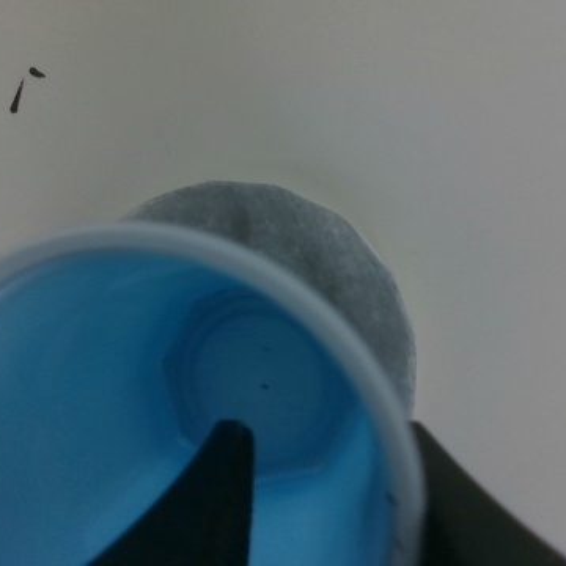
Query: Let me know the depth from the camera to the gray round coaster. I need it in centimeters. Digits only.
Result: 16.5
